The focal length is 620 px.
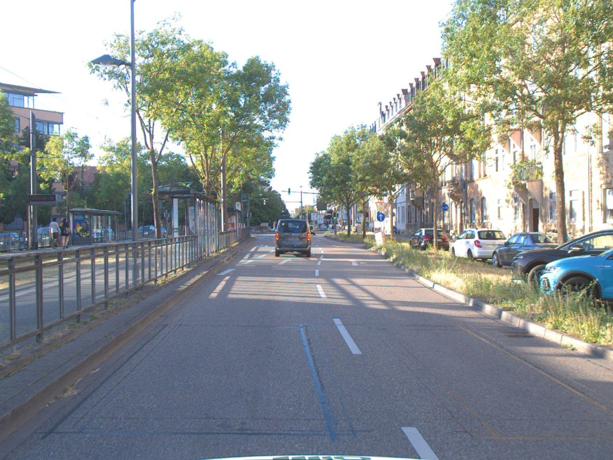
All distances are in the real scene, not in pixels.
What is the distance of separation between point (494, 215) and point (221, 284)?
36711 millimetres

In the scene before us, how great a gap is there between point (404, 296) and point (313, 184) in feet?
177

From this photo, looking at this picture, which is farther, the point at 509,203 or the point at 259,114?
the point at 509,203

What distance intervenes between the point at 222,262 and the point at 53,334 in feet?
55.0

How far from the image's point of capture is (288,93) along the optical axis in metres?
32.0

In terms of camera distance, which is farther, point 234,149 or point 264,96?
point 234,149

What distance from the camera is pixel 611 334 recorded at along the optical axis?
27.4 ft

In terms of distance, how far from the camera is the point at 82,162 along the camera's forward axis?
146 ft

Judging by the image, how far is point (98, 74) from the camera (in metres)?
17.5

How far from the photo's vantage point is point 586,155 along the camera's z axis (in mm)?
34367

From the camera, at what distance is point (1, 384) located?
5.11m

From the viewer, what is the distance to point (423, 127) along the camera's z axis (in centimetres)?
3056

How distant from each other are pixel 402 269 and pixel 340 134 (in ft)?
160

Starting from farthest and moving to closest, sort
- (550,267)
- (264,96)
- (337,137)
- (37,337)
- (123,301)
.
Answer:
(337,137), (264,96), (550,267), (123,301), (37,337)

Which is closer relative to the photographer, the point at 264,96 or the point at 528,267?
the point at 528,267

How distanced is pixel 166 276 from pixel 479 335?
343 inches

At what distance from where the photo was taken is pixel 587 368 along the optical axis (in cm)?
702

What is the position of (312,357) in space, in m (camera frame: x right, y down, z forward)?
(0.07, 1.45, 7.36)

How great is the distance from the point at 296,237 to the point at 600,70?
17499mm

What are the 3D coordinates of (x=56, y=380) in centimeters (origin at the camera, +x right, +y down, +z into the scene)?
(-222, 128, 546)

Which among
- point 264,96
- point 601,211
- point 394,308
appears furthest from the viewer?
point 601,211

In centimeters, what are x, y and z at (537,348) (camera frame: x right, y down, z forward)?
(302, 147, 818)

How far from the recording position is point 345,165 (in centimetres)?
5405
